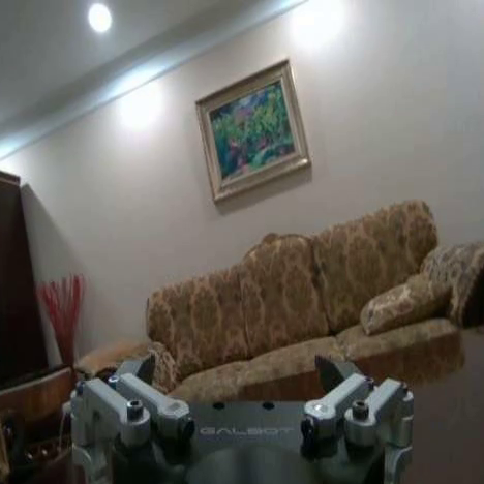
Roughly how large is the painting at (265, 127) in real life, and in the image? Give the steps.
Actual span ≈ 77.8 cm
Opposite edges: (203, 140), (300, 121)
Span in the image = sqrt((300 - 203)^2 + (140 - 121)^2) = 99 px
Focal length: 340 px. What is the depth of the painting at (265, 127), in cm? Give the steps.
Distance = focal length * actual span / span in the image = 340 * 77.8 / 99 = 267.2 cm
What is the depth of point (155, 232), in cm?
290.3
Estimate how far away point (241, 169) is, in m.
2.743
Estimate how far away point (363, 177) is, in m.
2.524
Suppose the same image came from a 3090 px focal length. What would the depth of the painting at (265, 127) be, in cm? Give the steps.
Distance = focal length * actual span / span in the image = 3090 * 77.8 / 99 = 2428.3 cm
